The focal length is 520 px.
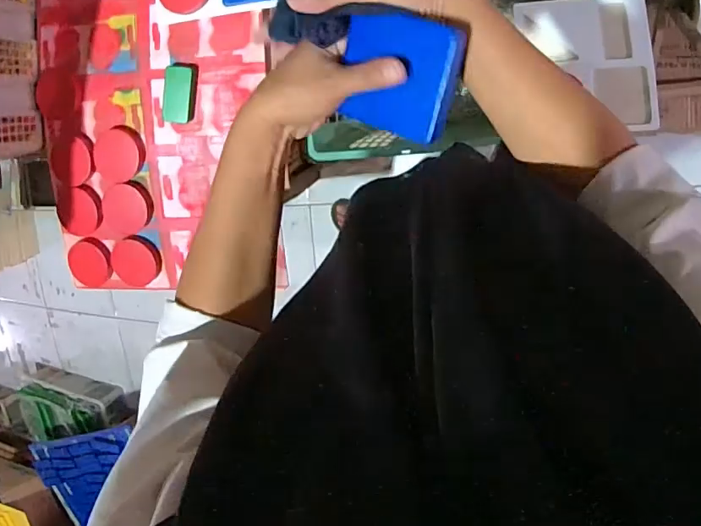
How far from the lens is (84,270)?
2.749ft

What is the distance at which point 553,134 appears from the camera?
0.32m

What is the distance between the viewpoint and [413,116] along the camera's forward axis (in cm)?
34.5

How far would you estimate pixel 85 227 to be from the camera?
31.30 inches

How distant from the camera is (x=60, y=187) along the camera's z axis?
0.78 m

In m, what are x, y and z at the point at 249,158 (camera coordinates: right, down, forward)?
(-0.075, -0.075, 0.374)

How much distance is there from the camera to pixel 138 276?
0.84m

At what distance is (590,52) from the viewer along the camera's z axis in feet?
2.14

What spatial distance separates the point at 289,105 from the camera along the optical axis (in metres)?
0.36

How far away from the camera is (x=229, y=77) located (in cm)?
71.0
